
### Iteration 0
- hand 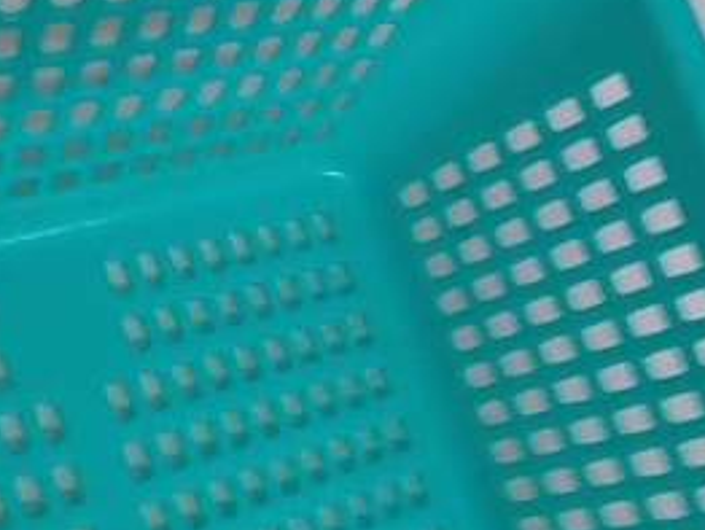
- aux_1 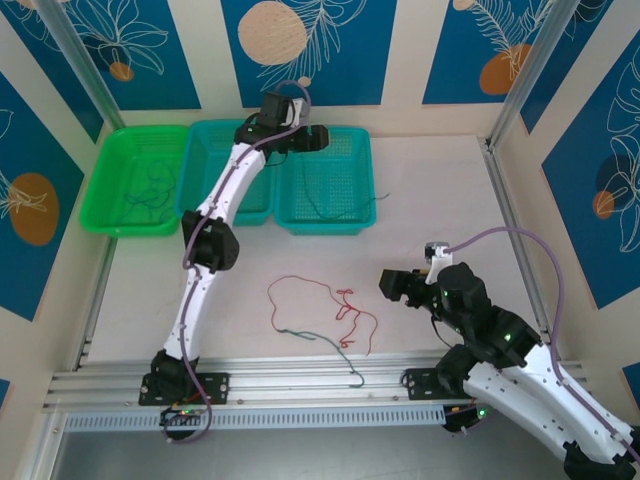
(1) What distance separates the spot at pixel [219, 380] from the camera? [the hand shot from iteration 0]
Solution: 11 in from the camera.

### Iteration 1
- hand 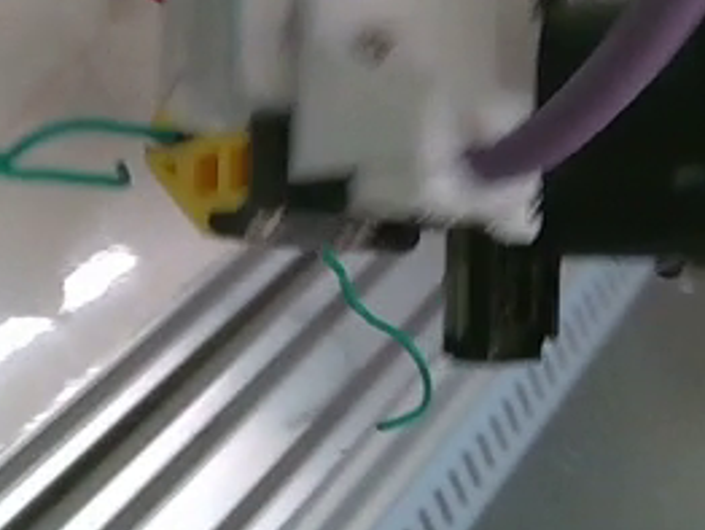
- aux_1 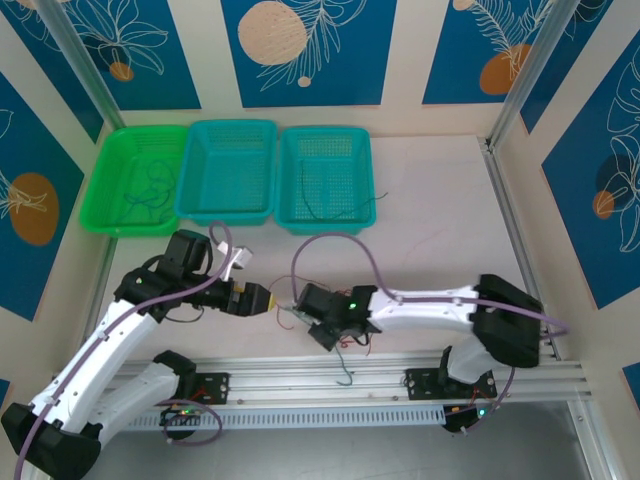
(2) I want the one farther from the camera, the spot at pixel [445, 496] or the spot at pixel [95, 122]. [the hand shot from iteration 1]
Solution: That would be the spot at pixel [445, 496].
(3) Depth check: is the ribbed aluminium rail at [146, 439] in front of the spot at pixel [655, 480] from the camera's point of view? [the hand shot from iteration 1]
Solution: yes
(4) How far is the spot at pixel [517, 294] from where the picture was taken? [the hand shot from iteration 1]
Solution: That's 9 in.
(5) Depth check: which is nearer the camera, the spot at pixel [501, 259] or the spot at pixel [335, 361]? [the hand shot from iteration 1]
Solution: Closer: the spot at pixel [501, 259]
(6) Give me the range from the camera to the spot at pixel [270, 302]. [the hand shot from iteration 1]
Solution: Around 14 in.
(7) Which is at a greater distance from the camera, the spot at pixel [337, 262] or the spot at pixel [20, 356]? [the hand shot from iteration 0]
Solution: The spot at pixel [337, 262] is farther.
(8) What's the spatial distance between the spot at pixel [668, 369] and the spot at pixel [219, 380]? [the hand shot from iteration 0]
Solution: Around 4 in, point to point.
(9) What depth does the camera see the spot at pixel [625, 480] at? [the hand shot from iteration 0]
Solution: Maybe 10 in.
